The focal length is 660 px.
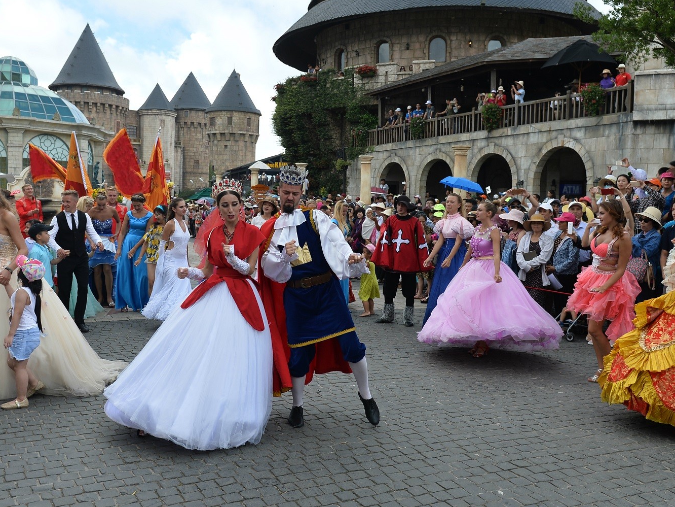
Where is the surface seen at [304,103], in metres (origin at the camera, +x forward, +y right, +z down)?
(38.97, -1.97, -8.90)

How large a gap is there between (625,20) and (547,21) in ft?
93.6

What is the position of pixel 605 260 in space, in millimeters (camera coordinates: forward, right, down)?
(7057, 2816, 72)

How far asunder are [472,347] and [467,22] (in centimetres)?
3379

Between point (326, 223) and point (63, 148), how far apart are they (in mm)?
44101

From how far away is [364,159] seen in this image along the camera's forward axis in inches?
1274

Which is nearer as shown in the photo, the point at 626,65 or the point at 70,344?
the point at 70,344

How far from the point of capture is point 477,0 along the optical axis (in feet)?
122

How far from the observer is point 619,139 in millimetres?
20426

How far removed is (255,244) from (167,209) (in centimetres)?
581

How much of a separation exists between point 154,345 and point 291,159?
118 feet

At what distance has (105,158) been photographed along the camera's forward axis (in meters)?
11.3

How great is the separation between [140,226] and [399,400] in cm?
617

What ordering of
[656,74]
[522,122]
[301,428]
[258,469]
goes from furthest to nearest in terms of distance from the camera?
[522,122] > [656,74] > [301,428] > [258,469]

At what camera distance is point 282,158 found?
155 ft

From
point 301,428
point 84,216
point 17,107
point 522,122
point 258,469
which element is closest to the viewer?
point 258,469

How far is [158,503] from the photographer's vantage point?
387cm

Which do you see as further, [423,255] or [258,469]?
[423,255]

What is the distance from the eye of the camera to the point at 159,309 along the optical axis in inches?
371

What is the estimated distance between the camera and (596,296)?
6.90 meters

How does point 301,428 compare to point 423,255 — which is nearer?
point 301,428

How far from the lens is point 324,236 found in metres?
5.26

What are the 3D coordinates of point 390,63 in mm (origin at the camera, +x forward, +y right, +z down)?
(38761, 3135, -11182)
